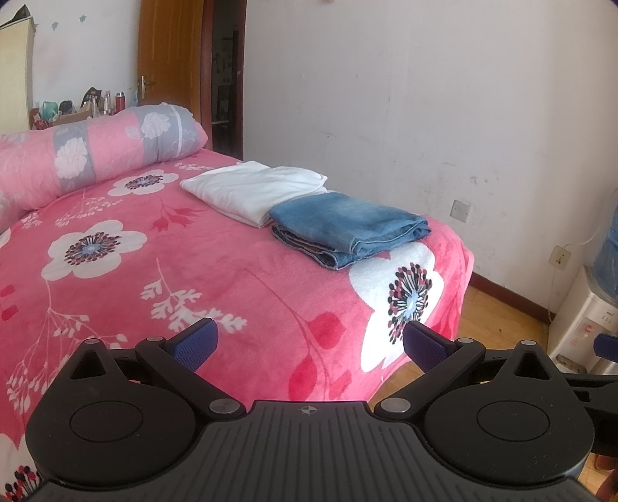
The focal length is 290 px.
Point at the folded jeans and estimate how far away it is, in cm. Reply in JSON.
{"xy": [350, 228], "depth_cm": 50.4}
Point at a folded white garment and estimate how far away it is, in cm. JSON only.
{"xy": [255, 189], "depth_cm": 66.1}
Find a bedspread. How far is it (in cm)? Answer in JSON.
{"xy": [116, 294], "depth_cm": 36.7}
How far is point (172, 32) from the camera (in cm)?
151.4
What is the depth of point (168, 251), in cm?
50.7
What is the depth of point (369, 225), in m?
0.544
